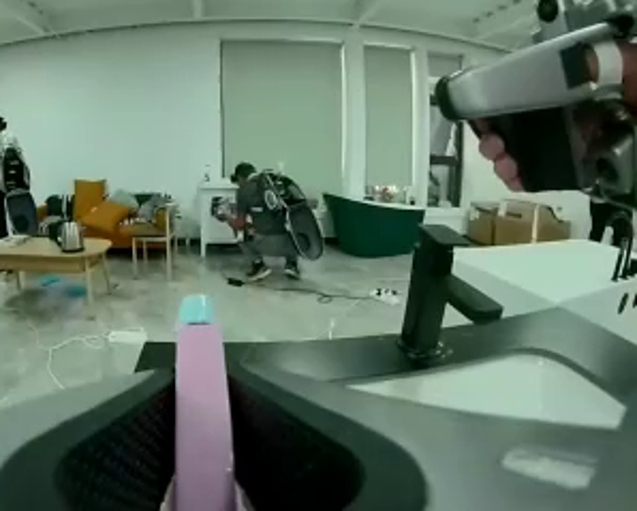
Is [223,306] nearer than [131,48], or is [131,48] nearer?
[223,306]

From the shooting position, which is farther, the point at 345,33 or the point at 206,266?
the point at 345,33

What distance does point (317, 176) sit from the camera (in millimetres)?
4294

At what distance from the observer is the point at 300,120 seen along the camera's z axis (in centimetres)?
402.0

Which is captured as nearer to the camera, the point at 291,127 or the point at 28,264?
the point at 28,264

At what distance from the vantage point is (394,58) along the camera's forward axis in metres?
4.195

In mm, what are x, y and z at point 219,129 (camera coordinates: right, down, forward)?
(-1135, -1546, 3627)

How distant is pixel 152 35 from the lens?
118.12 inches

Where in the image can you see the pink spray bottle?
(202, 497)

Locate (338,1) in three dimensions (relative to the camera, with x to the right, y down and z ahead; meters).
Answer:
(0.473, -2.991, 3.378)

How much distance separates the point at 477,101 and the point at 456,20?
5193 millimetres

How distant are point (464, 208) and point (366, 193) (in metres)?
1.493

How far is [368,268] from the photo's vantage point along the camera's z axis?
11.582 ft

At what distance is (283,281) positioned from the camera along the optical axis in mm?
2954

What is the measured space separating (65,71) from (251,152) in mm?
2631

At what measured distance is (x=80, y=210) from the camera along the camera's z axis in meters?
3.009

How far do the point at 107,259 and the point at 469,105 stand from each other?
3.549 m

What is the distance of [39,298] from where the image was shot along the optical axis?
1.849m
